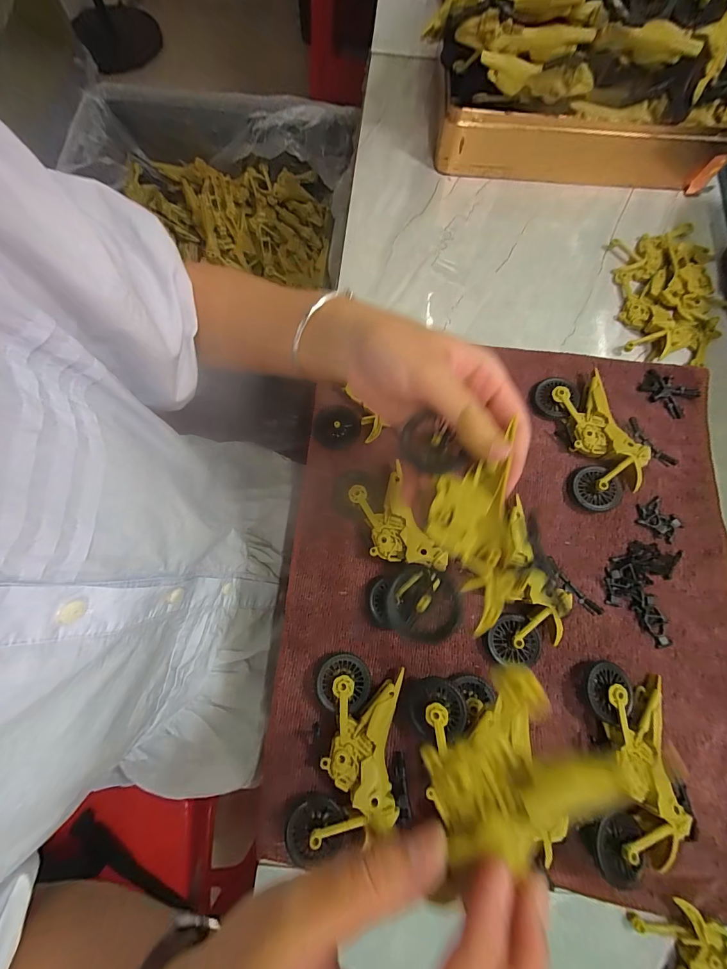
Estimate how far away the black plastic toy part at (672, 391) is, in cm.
31.8
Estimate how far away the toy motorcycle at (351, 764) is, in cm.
23.8
